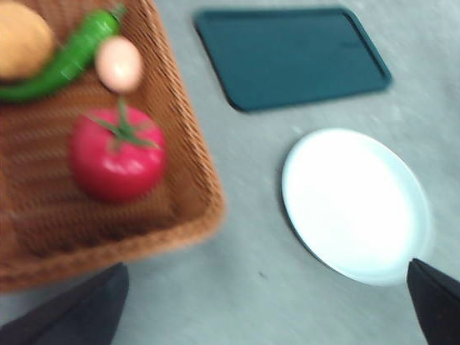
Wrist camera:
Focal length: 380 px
To align with the gripper, the brown wicker basket near x=192, y=147 must be shifted in the image frame to the right.
In this image, the closer of the orange-brown oval fruit near x=21, y=38 and the red tomato near x=117, y=152 to the gripper's fingertips is the red tomato.
The horizontal direction the pinkish egg must move in the image to reach the brown wicker basket near x=192, y=147 is right.
The brown wicker basket near x=192, y=147 is the target; the vertical direction the pale round plate near x=355, y=203 needs to travel in the image is up.
In this photo, the way the green pepper must go, left or right, to reach the pale round plate near x=355, y=203 is right.
In image terms, the vertical direction the red tomato near x=117, y=152 must move to reach the green pepper is up.
